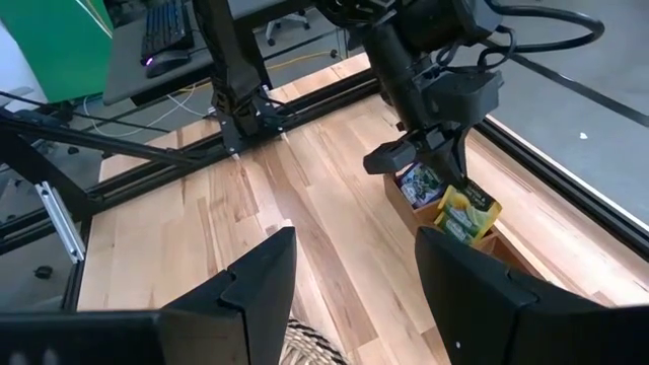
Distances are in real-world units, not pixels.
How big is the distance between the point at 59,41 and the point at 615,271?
369.8cm

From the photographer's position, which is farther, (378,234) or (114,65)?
(114,65)

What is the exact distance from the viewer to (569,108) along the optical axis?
1790 millimetres

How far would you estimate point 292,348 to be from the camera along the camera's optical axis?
1.304 ft

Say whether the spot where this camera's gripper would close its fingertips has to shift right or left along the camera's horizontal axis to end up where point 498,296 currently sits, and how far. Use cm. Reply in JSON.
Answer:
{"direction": "right", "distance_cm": 2.2}

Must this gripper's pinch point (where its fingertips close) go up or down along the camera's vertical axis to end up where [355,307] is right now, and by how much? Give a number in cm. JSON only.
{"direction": "down", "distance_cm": 13.8}

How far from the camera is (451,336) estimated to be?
8.3 centimetres

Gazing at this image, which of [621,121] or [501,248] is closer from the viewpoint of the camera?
[501,248]

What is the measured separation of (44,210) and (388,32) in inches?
29.06

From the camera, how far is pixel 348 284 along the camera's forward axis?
44.2 cm

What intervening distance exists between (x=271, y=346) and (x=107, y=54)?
141.63 inches

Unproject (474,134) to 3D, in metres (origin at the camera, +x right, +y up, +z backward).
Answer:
(0.252, 0.088, -0.576)

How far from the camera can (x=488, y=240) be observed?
390 millimetres

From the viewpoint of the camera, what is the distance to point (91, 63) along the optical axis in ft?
9.418

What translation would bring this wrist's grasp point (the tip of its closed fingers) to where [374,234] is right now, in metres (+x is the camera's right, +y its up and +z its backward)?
(0.055, -0.055, -0.375)

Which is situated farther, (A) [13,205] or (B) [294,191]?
(A) [13,205]

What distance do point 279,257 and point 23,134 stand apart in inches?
24.95

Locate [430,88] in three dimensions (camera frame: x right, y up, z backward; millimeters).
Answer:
(101, 97, -333)

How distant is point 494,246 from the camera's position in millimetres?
406

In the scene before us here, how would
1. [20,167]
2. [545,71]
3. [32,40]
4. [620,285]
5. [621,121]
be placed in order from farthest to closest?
[32,40]
[545,71]
[621,121]
[20,167]
[620,285]

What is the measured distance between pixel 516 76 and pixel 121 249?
7.510 ft

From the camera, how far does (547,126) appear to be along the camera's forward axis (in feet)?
5.730

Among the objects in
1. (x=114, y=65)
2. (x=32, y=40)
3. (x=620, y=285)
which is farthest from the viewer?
(x=32, y=40)

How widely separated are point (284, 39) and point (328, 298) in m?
3.002

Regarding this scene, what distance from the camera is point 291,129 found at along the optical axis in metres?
0.699

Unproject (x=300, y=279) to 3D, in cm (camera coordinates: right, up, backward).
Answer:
(-4.1, -13.2, -46.2)

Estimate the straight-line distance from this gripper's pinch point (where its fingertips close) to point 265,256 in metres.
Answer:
0.038
